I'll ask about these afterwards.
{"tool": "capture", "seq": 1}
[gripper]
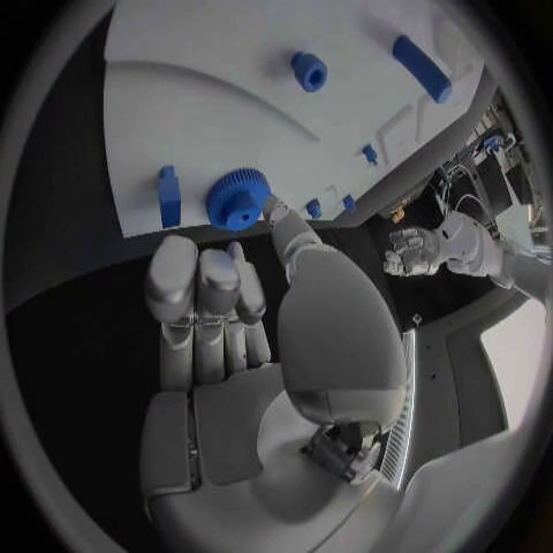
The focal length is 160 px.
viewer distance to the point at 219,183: 0.108 metres.
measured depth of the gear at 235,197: 0.115 metres.
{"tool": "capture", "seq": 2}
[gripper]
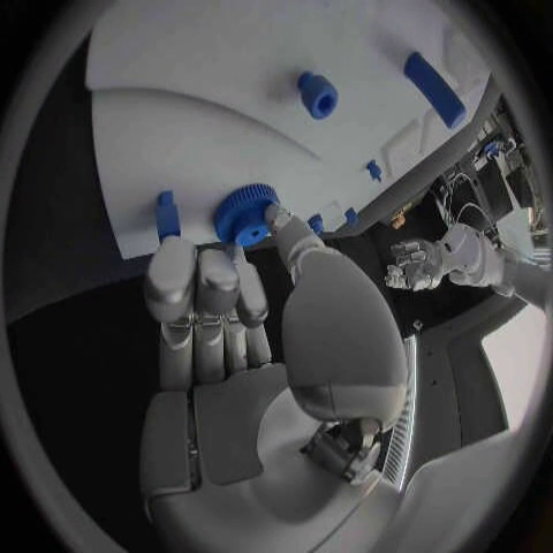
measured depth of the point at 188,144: 0.060 metres.
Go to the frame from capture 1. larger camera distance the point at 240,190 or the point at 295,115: The point at 240,190.
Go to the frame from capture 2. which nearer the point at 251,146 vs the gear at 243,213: The point at 251,146.
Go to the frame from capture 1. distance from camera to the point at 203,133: 0.071 metres.
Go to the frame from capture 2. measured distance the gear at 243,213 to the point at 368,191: 0.227 metres.
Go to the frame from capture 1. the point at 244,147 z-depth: 0.095 metres.
